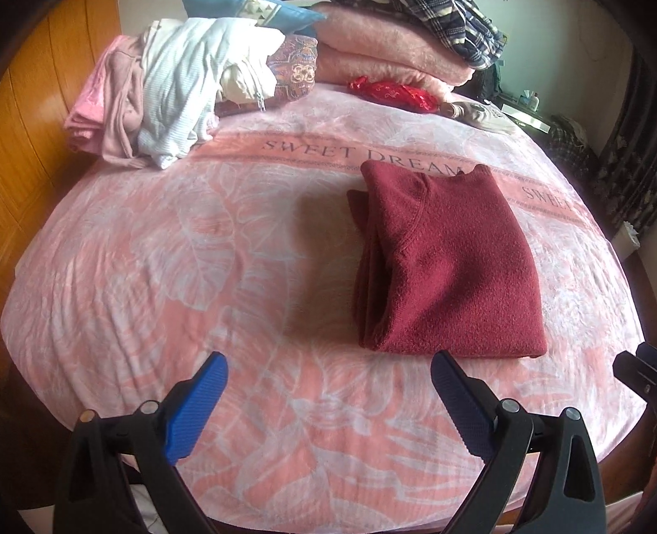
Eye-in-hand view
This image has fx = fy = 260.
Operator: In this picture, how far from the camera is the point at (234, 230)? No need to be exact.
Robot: Roughly 34 centimeters.
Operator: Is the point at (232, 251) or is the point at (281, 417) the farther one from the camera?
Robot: I'd go with the point at (232, 251).
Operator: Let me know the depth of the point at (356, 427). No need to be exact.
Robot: I'd estimate 21 centimeters.
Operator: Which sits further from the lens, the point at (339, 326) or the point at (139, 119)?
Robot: The point at (139, 119) is further.
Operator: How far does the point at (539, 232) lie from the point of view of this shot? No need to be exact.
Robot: The camera is 37 centimeters from the point at (539, 232).
